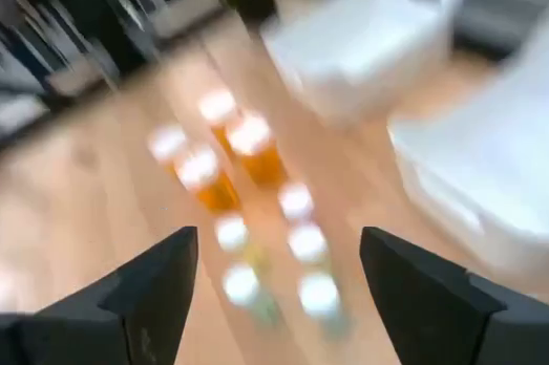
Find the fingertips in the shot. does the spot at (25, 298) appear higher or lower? lower
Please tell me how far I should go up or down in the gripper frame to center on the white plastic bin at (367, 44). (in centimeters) up: 6.7 cm
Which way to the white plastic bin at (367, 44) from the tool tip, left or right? right
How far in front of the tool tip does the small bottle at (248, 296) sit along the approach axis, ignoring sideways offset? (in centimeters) 10.3 cm
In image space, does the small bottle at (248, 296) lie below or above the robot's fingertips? below
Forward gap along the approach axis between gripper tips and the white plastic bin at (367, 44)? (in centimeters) 39.9 cm
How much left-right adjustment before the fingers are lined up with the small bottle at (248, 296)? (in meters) left: 0.014 m
